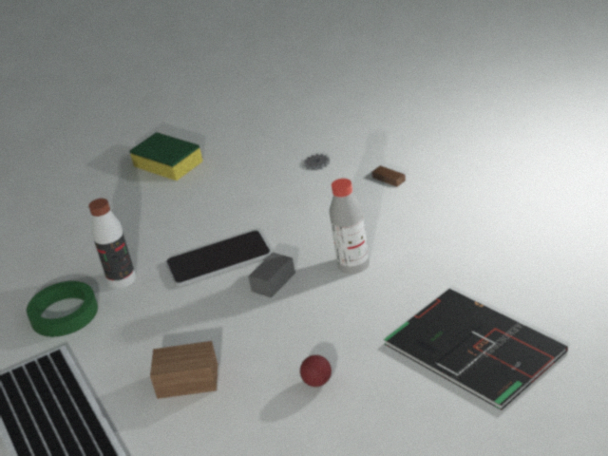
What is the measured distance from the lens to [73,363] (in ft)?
5.058

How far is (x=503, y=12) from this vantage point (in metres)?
2.288

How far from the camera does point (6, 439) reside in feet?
4.707

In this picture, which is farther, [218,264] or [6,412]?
[218,264]

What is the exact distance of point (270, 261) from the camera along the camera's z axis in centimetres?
163.8

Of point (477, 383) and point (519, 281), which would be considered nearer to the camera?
point (477, 383)

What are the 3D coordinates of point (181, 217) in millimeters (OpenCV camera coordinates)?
(-206, -18, 1833)

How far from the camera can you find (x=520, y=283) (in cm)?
156.0

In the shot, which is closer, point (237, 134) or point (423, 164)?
point (423, 164)

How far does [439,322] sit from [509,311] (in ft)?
0.332

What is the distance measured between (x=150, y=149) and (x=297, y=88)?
34.9cm

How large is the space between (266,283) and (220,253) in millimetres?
143

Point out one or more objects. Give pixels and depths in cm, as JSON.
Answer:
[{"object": "block", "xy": [272, 275], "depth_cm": 161.1}, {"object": "book", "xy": [476, 348], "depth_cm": 145.0}]

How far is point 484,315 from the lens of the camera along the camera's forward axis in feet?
4.924

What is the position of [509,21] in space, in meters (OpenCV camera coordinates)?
(0.426, -0.428, 2.251)

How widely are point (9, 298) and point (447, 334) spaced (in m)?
0.702

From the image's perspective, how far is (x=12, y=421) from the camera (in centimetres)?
145.7

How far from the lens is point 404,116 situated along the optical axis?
6.552 feet
